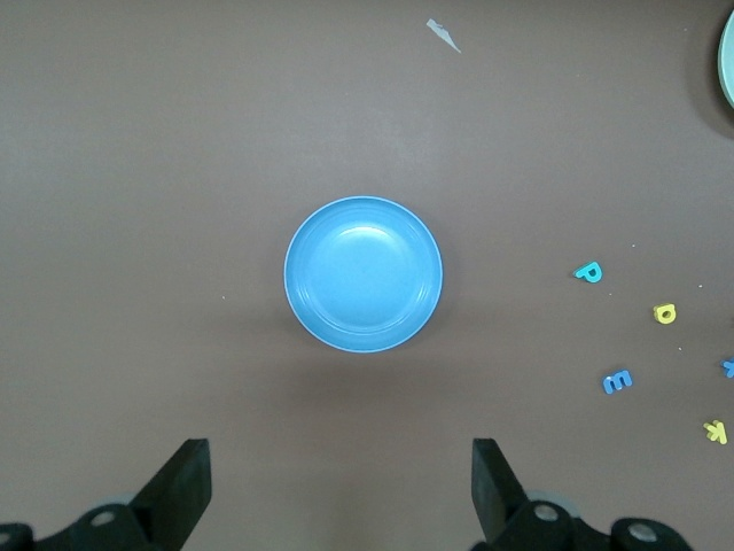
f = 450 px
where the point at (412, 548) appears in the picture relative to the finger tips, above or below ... below
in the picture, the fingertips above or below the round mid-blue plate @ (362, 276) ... below
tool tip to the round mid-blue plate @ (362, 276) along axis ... 41 cm
